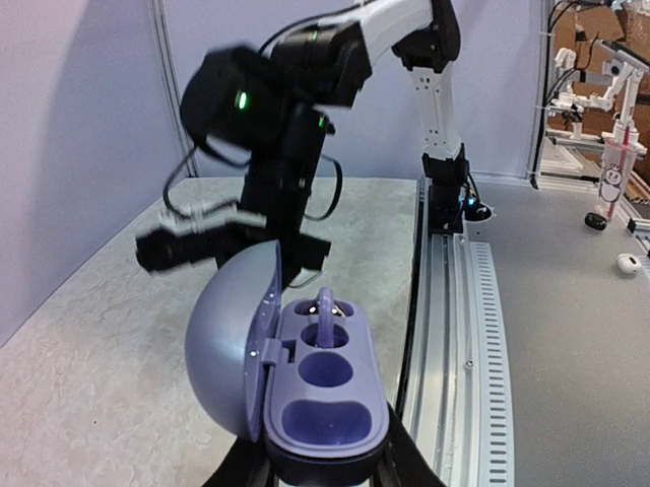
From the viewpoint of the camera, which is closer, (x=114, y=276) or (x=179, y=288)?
(x=179, y=288)

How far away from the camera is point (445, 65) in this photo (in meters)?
0.43

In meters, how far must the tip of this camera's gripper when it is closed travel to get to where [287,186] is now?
0.20

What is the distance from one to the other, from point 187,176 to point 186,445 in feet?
2.96

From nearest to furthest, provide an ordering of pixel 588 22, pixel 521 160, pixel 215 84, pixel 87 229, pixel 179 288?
1. pixel 215 84
2. pixel 179 288
3. pixel 87 229
4. pixel 521 160
5. pixel 588 22

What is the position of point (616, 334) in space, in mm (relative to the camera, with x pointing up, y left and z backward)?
(-141, -436, -370)

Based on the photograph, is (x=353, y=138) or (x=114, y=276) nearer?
(x=114, y=276)

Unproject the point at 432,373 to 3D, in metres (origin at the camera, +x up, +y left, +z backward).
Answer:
(-0.164, -0.134, -0.385)

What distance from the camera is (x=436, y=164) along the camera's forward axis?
0.60 meters

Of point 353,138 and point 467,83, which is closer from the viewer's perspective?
point 467,83

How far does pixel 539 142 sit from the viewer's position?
734mm

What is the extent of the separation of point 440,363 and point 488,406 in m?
0.08

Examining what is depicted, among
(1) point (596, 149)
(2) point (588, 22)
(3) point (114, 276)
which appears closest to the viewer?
(3) point (114, 276)

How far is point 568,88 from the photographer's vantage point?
3.249 feet

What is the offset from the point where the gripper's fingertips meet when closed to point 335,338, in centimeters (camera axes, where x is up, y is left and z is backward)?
(2.5, -0.3, -0.1)

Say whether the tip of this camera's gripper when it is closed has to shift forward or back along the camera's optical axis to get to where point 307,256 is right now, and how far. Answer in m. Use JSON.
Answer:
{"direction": "forward", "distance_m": 0.186}

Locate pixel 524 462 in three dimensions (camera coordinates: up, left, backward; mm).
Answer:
(-234, -212, -267)

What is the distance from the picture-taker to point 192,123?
218 mm

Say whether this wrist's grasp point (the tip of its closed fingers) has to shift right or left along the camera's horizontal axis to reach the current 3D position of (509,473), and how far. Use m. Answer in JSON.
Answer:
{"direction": "right", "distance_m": 0.191}

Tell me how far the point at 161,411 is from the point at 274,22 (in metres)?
0.87

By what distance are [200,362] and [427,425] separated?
35.4 cm

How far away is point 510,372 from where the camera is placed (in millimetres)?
365

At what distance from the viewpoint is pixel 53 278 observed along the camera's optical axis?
0.60 meters

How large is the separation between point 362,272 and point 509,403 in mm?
309

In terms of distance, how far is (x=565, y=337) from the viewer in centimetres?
39.0

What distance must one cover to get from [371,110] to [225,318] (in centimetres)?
85.8

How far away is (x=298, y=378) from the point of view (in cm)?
7.4
